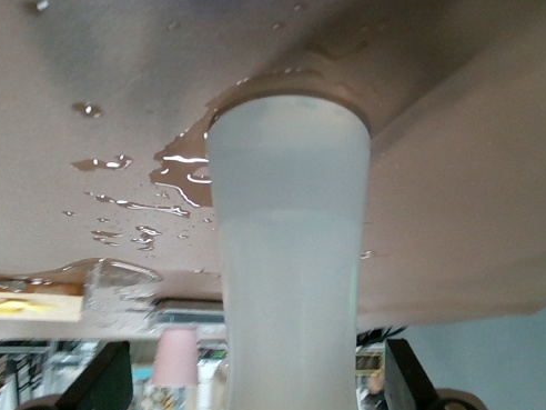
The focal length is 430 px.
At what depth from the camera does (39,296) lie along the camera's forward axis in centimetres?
53.1

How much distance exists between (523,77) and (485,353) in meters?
1.793

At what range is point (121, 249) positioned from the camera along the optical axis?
0.384 m

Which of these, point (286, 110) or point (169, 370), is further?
point (169, 370)

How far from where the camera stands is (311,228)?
15.7cm

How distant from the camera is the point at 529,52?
0.134 m

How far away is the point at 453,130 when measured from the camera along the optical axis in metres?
0.183

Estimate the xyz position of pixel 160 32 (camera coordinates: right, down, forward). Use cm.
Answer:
(-3.4, -5.2, 12.9)

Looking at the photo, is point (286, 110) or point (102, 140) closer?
point (286, 110)

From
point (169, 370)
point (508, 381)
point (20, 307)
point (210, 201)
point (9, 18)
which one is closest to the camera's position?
point (9, 18)

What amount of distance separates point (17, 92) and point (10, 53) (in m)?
0.024

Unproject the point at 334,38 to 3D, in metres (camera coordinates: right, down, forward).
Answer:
(0.019, -0.051, 0.130)

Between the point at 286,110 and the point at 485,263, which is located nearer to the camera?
the point at 286,110

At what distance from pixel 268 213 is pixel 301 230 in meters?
0.014

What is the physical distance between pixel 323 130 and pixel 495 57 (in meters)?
0.063

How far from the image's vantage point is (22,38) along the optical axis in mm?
132

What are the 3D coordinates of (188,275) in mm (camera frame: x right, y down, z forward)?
(-96, 79, 497)

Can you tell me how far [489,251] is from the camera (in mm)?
394

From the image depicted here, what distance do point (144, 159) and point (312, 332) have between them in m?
0.118

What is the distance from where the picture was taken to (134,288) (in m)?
0.576

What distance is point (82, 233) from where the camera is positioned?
337 mm

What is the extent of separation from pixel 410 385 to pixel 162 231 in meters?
0.246

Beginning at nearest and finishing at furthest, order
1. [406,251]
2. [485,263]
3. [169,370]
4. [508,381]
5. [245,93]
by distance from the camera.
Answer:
1. [245,93]
2. [406,251]
3. [485,263]
4. [169,370]
5. [508,381]
